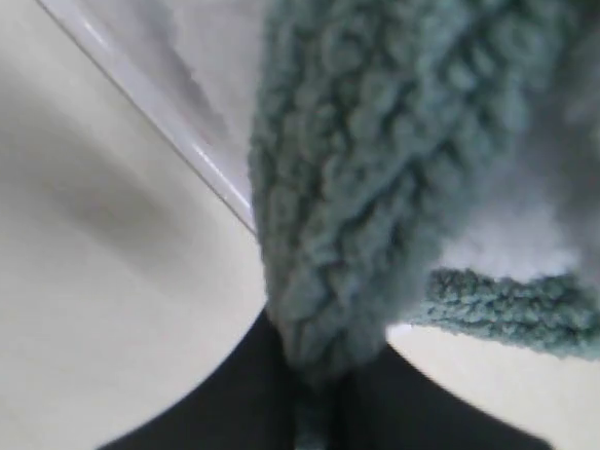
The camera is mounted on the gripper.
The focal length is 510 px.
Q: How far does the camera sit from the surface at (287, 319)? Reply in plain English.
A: The surface at (287, 319) sits about 9.0 cm away.
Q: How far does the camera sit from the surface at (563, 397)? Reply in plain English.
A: The surface at (563, 397) sits about 32.7 cm away.
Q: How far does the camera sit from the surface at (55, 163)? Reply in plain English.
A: The surface at (55, 163) sits about 14.3 cm away.
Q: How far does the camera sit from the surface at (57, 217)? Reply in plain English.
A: The surface at (57, 217) sits about 14.8 cm away.
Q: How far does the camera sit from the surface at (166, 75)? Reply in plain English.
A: The surface at (166, 75) sits about 14.6 cm away.
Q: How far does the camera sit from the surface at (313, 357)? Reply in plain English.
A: The surface at (313, 357) sits about 8.7 cm away.
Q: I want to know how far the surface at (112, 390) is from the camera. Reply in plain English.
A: Depth: 17.8 cm.
